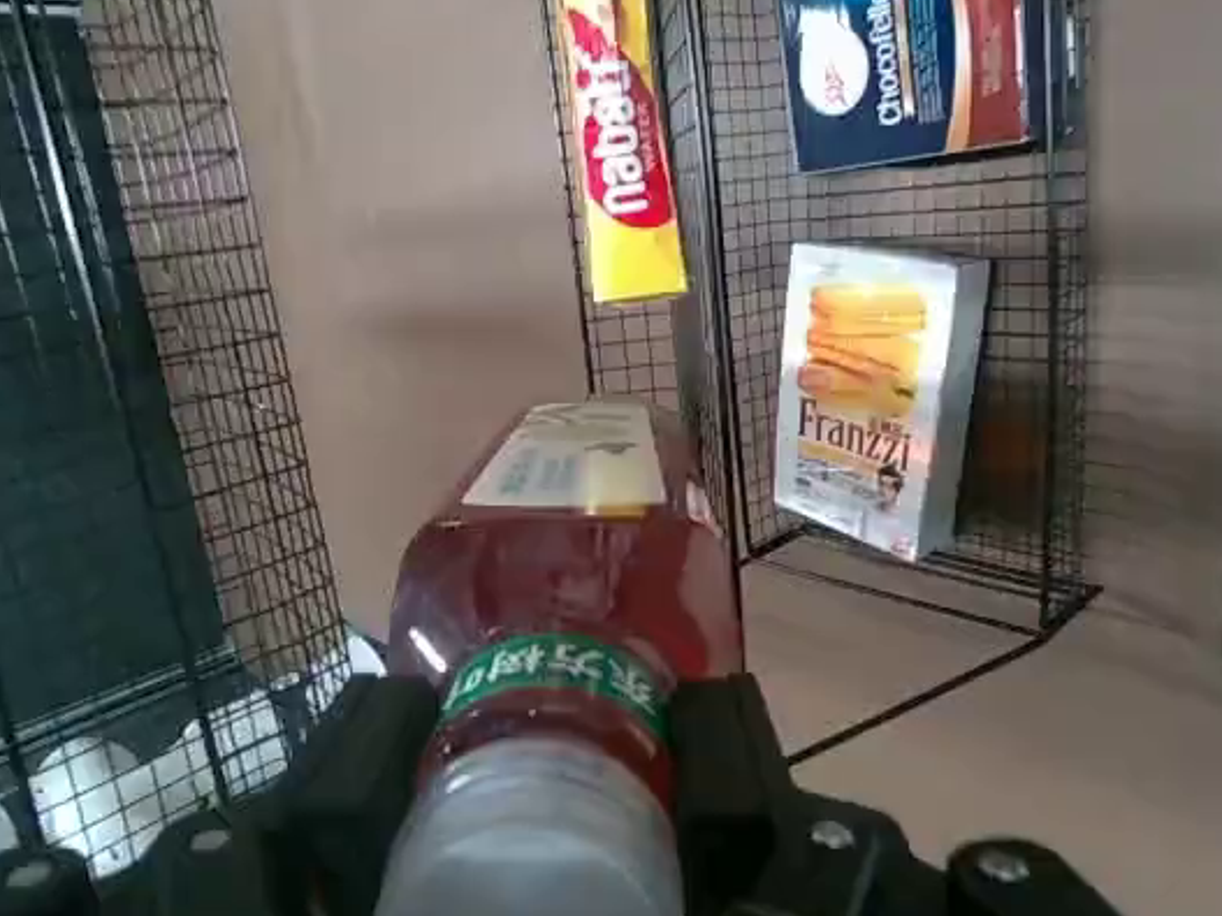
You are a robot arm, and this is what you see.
The distance of the bottle located at column 539, row 838 from the white Franzzi box located at column 884, row 328 is about 15.7 inches.
A grasp on the white Franzzi box located at column 884, row 328 requires a jaw opening of about 4.0 inches.
For the bottle located at column 539, row 838 versus the white Franzzi box located at column 884, row 328, the deeper object is the white Franzzi box.
From one end to the other, the white Franzzi box located at column 884, row 328 is roughly 6.1 inches.
